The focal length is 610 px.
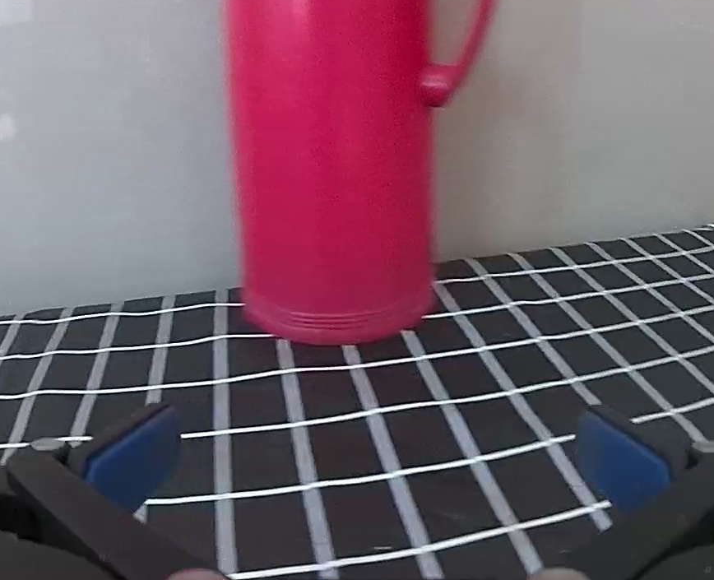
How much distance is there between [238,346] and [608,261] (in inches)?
11.98

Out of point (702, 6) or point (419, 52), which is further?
point (702, 6)

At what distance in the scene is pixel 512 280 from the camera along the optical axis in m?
0.449

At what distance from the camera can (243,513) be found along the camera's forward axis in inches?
9.77

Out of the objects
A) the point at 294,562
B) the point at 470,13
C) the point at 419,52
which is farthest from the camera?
the point at 470,13

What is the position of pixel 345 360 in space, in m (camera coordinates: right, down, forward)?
(-0.007, 0.041, 0.358)

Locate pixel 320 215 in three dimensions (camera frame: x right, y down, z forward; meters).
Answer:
(-0.021, -0.044, 0.357)

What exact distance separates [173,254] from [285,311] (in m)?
0.135

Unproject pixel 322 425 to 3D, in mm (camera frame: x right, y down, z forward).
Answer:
(-18, 68, 304)

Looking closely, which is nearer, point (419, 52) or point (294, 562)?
point (294, 562)

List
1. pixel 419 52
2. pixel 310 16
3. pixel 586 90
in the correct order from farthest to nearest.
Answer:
pixel 586 90 > pixel 419 52 > pixel 310 16

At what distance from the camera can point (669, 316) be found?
38.9 cm

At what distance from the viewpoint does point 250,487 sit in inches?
10.35

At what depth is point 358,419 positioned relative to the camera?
307 millimetres

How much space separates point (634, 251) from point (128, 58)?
17.29 inches

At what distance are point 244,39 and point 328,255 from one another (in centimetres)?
13.9

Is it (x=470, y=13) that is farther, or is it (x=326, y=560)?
(x=470, y=13)

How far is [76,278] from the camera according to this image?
45.5cm

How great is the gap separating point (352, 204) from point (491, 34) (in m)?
0.205

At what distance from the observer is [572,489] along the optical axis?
252 millimetres

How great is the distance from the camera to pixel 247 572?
0.219 metres

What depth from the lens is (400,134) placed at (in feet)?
1.142

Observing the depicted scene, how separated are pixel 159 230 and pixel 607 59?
0.399 metres
